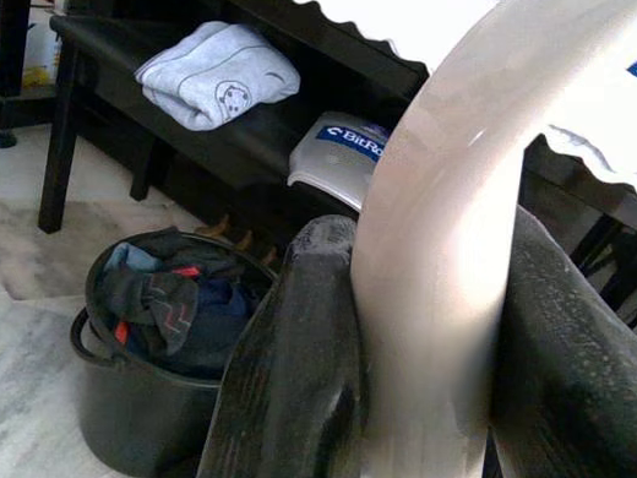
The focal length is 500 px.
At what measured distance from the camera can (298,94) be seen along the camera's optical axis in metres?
0.84

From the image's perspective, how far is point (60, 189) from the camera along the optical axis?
960 millimetres

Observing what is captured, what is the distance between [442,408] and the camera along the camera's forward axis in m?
0.07

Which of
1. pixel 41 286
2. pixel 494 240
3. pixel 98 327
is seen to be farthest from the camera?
pixel 41 286

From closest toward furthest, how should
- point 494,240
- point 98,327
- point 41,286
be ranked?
point 494,240
point 98,327
point 41,286

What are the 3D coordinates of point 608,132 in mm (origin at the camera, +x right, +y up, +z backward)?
(356, 130, -596)

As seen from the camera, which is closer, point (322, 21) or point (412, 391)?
point (412, 391)

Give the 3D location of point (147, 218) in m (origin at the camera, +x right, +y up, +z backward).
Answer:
(-0.380, 0.046, -1.120)

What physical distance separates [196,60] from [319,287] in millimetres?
736

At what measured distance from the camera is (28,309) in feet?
2.77

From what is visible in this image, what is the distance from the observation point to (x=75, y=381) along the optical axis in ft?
2.61

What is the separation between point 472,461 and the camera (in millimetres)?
75

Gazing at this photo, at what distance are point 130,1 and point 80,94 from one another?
0.30 meters

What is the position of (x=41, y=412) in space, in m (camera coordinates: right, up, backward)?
(-0.404, -0.252, -0.746)

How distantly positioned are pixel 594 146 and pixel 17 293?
910mm

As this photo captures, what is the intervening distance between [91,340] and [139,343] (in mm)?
76

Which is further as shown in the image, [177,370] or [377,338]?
[177,370]

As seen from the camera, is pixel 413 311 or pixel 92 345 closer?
pixel 413 311

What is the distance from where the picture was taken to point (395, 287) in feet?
0.20

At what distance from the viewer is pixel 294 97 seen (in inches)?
32.91

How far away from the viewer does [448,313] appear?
6.1cm

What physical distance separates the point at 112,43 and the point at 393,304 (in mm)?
835
